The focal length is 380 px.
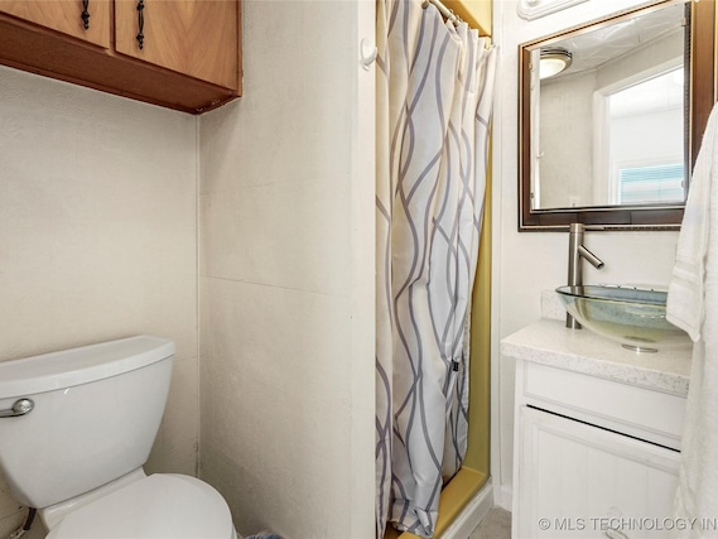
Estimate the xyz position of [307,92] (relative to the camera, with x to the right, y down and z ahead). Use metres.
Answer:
(-0.14, -0.48, 1.03)

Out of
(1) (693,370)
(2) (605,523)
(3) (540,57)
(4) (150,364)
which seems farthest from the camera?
(3) (540,57)

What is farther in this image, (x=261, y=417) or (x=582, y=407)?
(x=261, y=417)

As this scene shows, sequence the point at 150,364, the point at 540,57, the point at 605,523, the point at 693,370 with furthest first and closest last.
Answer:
1. the point at 540,57
2. the point at 150,364
3. the point at 605,523
4. the point at 693,370

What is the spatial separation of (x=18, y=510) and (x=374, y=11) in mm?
1709

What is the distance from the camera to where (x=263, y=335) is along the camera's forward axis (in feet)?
3.94

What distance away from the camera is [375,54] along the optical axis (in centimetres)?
93

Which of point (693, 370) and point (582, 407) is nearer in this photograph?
point (693, 370)

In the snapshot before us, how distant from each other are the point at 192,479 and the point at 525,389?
38.0 inches

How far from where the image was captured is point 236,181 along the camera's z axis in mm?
1279

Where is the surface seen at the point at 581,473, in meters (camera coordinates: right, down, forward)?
(0.57, 0.52, 0.96)

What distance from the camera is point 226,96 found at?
4.12 feet

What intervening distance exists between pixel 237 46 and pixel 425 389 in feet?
4.14

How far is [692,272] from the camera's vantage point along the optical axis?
77 cm

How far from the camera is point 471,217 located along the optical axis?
4.45ft

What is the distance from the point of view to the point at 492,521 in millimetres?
1477

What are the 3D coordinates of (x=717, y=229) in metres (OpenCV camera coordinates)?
(0.70, -0.08, 0.73)

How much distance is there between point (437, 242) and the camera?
129cm

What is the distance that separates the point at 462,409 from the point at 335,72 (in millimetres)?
1280

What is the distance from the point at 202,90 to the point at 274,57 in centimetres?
26

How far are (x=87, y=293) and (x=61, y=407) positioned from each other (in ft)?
1.30

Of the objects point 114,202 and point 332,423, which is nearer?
point 332,423

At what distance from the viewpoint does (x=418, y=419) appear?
1.26m
